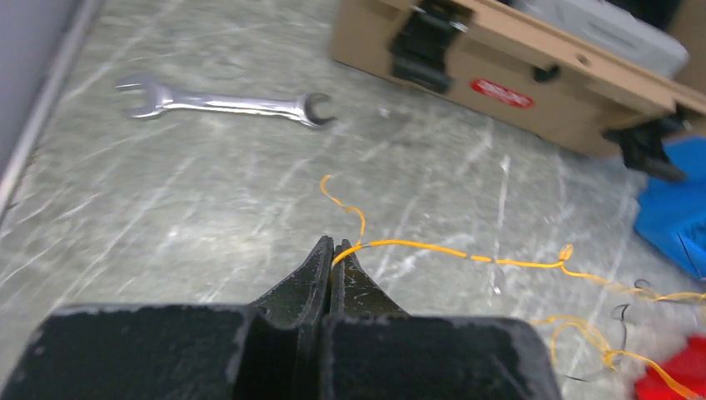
Along the camera's viewing axis, point (253, 247) is 377 mm out.
The scene depth at point (221, 222) is 373 mm.
The camera is separated from point (628, 377) by 467 mm.
Relative to the camera, point (280, 260) sits at a depth of 382 mm.
As for point (576, 82) and point (555, 49), the farther away is point (576, 82).
The direct distance between point (633, 56) and point (628, 377) works out to 401 mm.
The vector from point (280, 260) to point (576, 82) has a length of 350 mm.
Looking through the camera, point (633, 56) is about 382 mm away.
